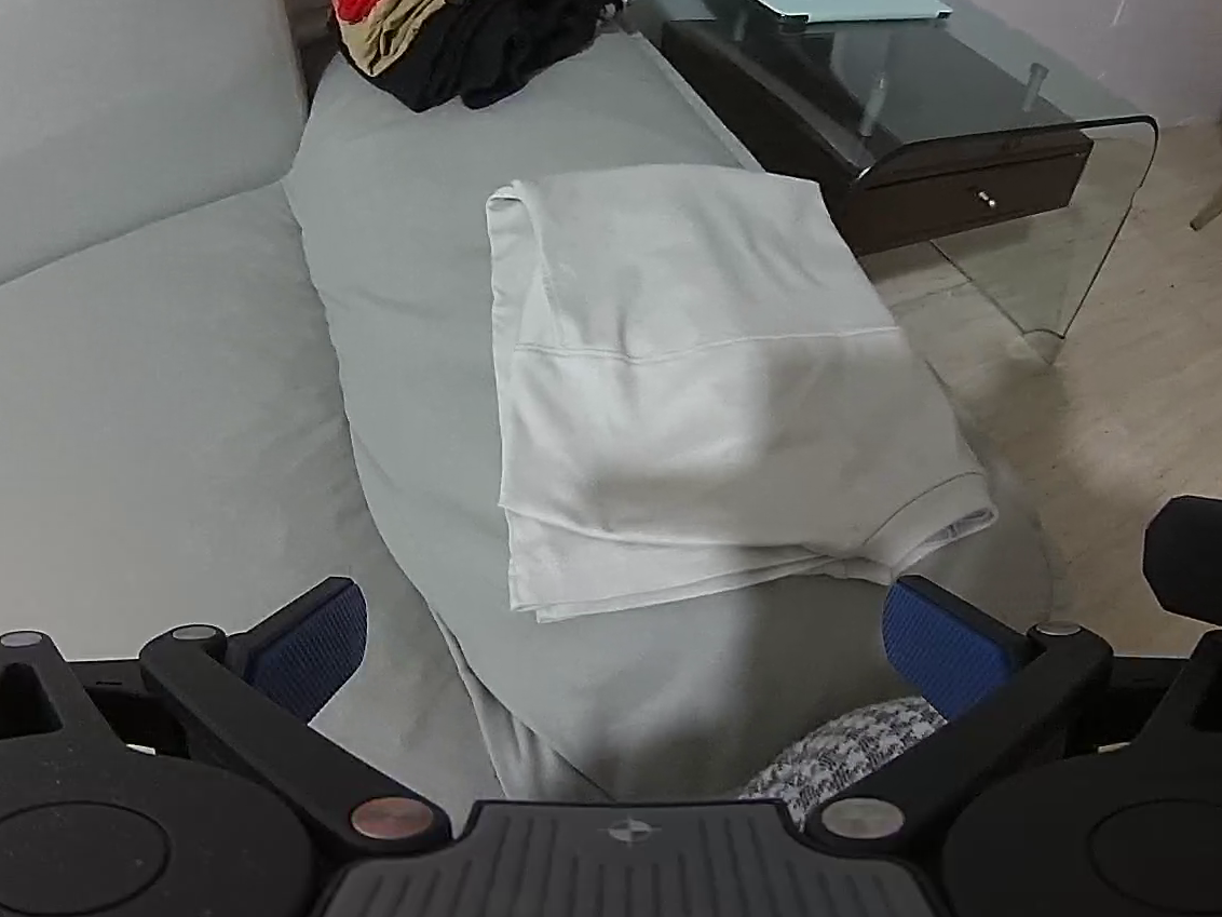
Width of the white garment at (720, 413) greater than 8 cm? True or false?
True.
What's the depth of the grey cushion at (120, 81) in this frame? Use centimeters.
Roughly 52.2 cm.
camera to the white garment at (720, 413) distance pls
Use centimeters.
Roughly 35.0 cm.
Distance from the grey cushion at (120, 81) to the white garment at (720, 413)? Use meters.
Roughly 0.542 m.
